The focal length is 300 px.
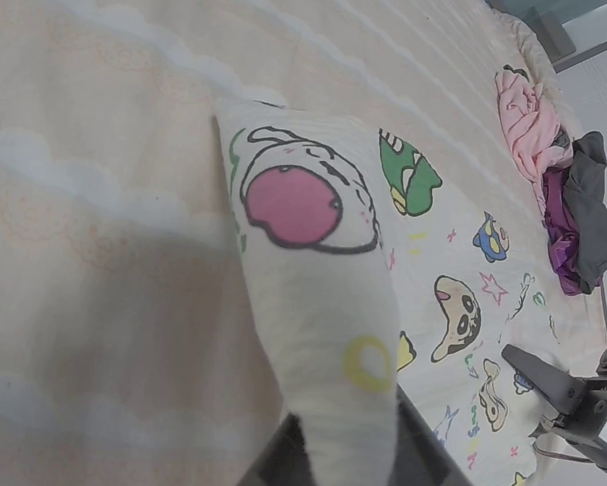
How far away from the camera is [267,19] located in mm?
159

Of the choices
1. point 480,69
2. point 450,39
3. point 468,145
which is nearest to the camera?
point 468,145

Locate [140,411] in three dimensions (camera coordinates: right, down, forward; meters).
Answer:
(-0.058, 0.058, 0.091)

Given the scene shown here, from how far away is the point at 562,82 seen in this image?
942 millimetres

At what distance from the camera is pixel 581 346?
1.447 ft

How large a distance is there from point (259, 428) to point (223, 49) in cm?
17.9

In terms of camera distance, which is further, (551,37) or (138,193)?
(551,37)

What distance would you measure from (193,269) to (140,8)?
13.0cm

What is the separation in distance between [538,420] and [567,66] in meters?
1.632

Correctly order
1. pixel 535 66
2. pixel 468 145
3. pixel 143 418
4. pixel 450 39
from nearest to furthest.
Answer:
pixel 143 418
pixel 468 145
pixel 450 39
pixel 535 66

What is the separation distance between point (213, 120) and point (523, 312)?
24.3 cm

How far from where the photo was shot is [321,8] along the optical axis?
0.628ft

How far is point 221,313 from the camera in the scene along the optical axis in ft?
0.379

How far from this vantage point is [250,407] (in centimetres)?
11.1

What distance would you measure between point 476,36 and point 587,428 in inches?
27.37

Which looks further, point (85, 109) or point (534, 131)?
point (534, 131)

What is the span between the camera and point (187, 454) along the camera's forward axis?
3.73 inches

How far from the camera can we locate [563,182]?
411 mm

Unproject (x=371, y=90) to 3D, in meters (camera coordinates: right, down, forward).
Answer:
(0.049, -0.114, 0.201)

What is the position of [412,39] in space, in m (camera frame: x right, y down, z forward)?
(0.115, -0.226, 0.271)

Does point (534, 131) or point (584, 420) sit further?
point (534, 131)

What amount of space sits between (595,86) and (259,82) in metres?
1.562

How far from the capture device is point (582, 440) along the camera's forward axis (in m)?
0.135
